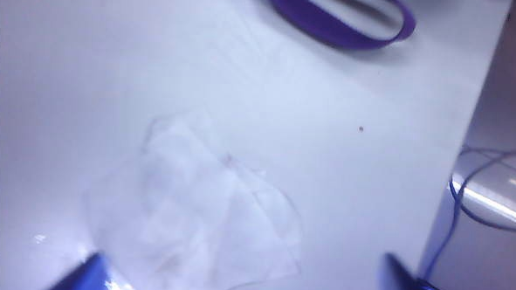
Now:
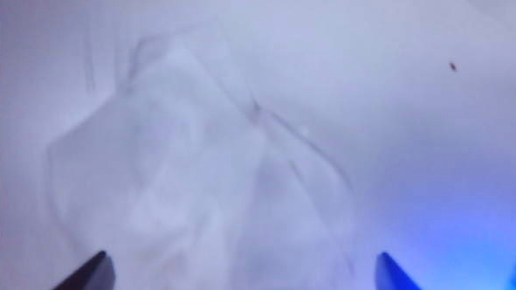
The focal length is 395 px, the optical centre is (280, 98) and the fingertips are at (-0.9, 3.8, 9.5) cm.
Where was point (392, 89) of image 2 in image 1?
[322, 144]
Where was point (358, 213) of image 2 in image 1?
[303, 228]
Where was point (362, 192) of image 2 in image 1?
[305, 213]
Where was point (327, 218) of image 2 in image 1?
[281, 232]
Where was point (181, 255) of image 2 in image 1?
[176, 258]
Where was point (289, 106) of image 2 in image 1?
[253, 157]
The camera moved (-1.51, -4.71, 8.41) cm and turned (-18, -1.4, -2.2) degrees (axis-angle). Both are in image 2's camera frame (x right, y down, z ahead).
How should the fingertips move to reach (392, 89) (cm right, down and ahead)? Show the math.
Same point in image 1: (322, 144)
Lens distortion: small
Corrected for the turn = (322, 144) rotated by (18, 1.4, 2.2) degrees = (333, 20)
Parallax in y = 20 - 89 = -69 px
Pixels from centre = 20 - 98 = -78 px
Depth = (focal length * move down - pixels from centre * move ahead) / parallax = (395 * (-4.71) - (-78) * 8.41) / (-69) = (-1860.45 - (-655.98)) / (-69) = -1204.47 / (-69) = 17.5 cm
Right of the camera = (x - centre x) * depth / focal length = (392 - 280) * 17.5 / 395 = 5.0 cm
Down from the camera = (y - centre y) * depth / focal length = (89 - 98) * 17.5 / 395 = -0.4 cm
Offset = (right, down, depth) - fingertips = (5.0, -0.4, 17.5) - (-0.9, 3.8, 9.5) = (5.9, -4.2, 8.0) cm
If I closed now, would that point be between the fingertips? no
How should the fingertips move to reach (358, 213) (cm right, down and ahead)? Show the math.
Same point in image 1: (303, 228)
Lens distortion: small
Corrected for the turn = (303, 228) rotated by (18, 1.4, 2.2) degrees = (309, 101)
Parallax in y = 101 - 213 = -112 px
Pixels from centre = 101 - 98 = 3 px
Depth = (focal length * move down - pixels from centre * move ahead) / parallax = (395 * (-4.71) - 3 * 8.41) / (-112) = (-1860.45 - 25.23) / (-112) = -1885.68 / (-112) = 16.8 cm
Right of the camera = (x - centre x) * depth / focal length = (358 - 280) * 16.8 / 395 = 3.3 cm
Down from the camera = (y - centre y) * depth / focal length = (213 - 98) * 16.8 / 395 = 4.9 cm
Offset = (right, down, depth) - fingertips = (3.3, 4.9, 16.8) - (-0.9, 3.8, 9.5) = (4.2, 1.1, 7.3) cm
If I closed now, would that point be between the fingertips? no
